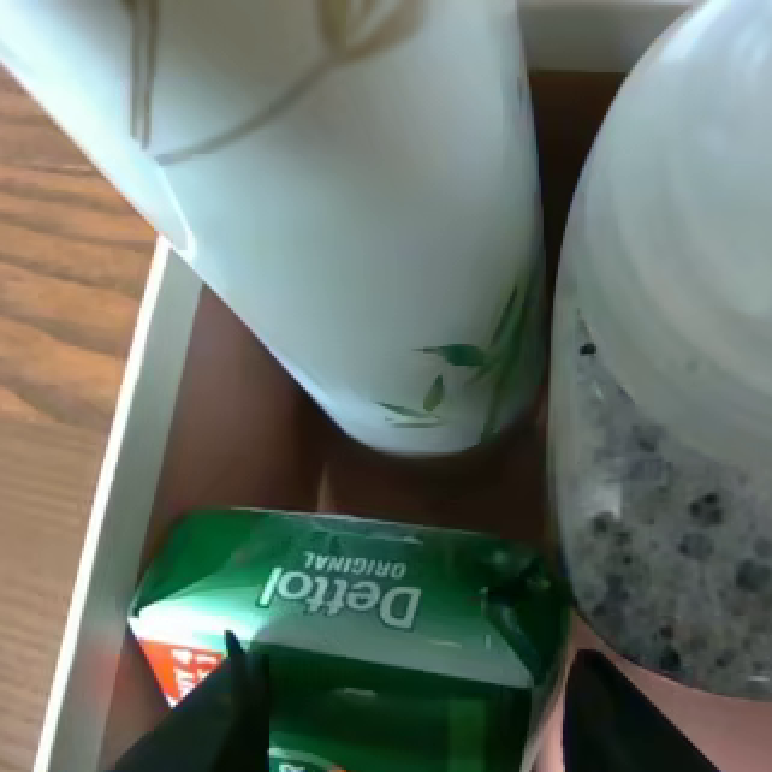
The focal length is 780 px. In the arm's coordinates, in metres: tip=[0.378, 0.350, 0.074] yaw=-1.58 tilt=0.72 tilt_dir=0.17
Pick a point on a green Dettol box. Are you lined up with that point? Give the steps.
Green Dettol box: at (352, 612)
Where the gripper would land if lowered straight down: (414, 715)
Error right in the picture ≈ -0.006 m
Error up in the picture ≈ 0.012 m
Picture right, in the arm's axes = (cos(yaw), sin(yaw)) = (cos(-1.58), sin(-1.58)) = (-0.009, -1.000)
Picture up, in the arm's axes = (-sin(yaw), cos(yaw)) = (1.000, -0.009)
Move = error right * picture right + error up * picture up = -0.006 * (-0.009, -1.000) + 0.012 * (1.000, -0.009) = (0.012, 0.006) m
New position = tip + move = (0.378, 0.350) + (0.012, 0.006) = (0.390, 0.356) m
Distance to move = sqrt(0.012^2 + 0.006^2) = 0.013 m
Lined up (within 0.02 m)? 0.013 < 0.02, so yes
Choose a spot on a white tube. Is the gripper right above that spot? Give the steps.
White tube: at (328, 167)
Where the gripper would land if lowered straight down: (414, 715)
Error right in the picture ≈ 0.002 m
Error up in the picture ≈ 0.042 m
Picture right, in the arm's axes = (cos(yaw), sin(yaw)) = (cos(-1.58), sin(-1.58)) = (-0.009, -1.000)
Picture up, in the arm's axes = (-sin(yaw), cos(yaw)) = (1.000, -0.009)
Move = error right * picture right + error up * picture up = 0.002 * (-0.009, -1.000) + 0.042 * (1.000, -0.009) = (0.042, -0.002) m
New position = tip + move = (0.378, 0.350) + (0.042, -0.002) = (0.420, 0.348) m
Distance to move = sqrt(0.042^2 + (-0.002)^2) = 0.042 m
Lined up (within 0.02 m)? 0.042 >= 0.02, so no
